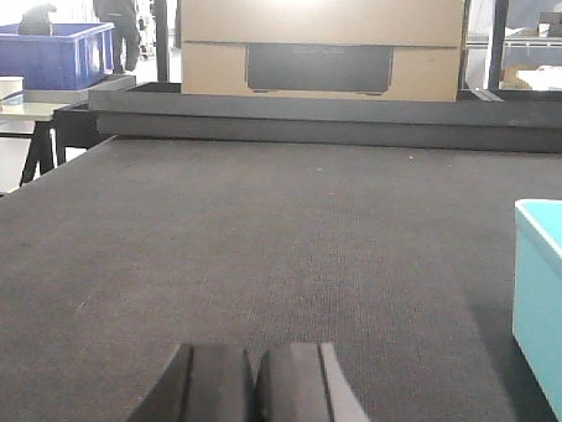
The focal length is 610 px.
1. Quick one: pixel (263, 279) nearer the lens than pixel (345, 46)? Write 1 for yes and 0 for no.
1
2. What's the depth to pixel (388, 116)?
Looks like 1019 mm.
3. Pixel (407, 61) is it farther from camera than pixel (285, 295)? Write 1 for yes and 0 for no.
1
